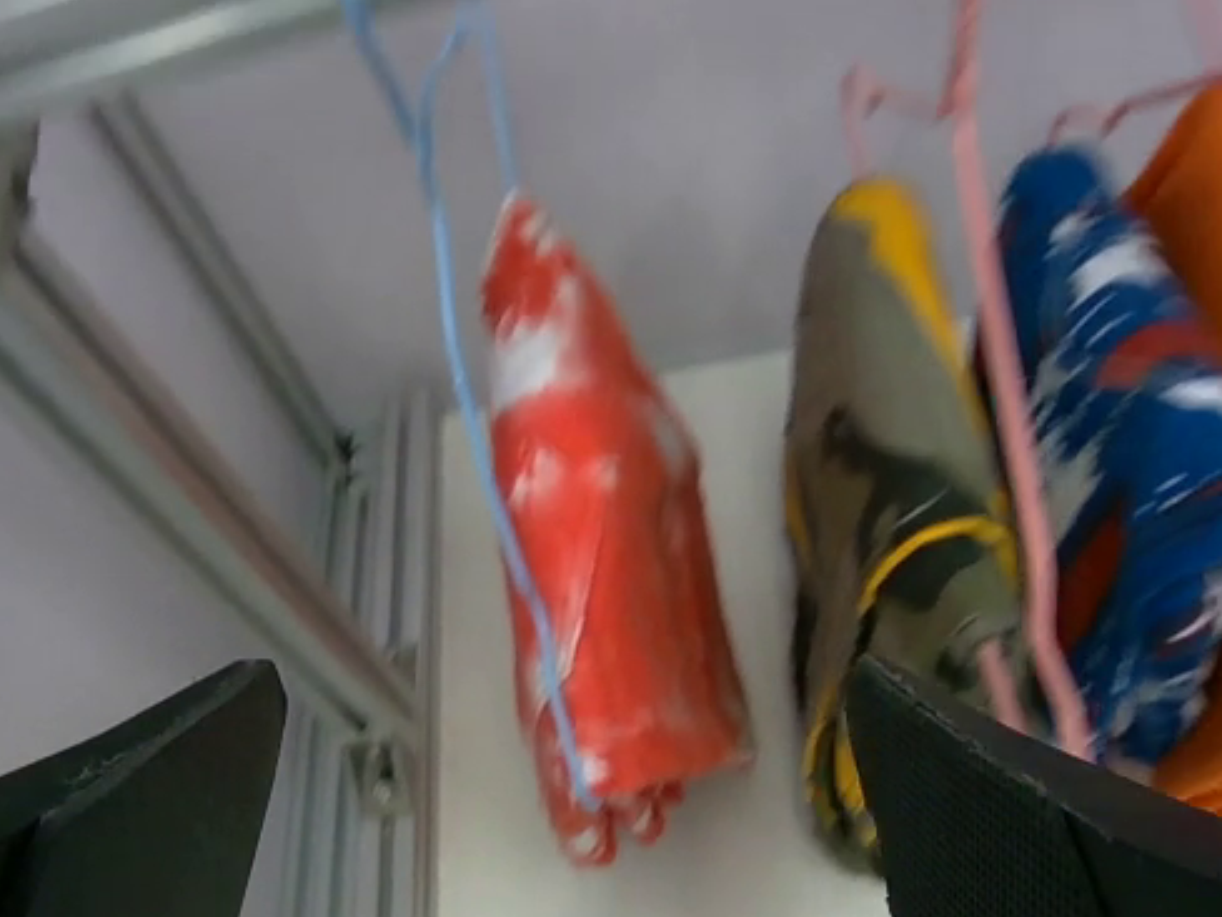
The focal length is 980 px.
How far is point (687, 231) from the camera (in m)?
0.719
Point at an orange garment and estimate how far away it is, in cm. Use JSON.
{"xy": [594, 454], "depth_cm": 40.9}
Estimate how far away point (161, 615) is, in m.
0.563
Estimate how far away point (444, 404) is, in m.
0.837
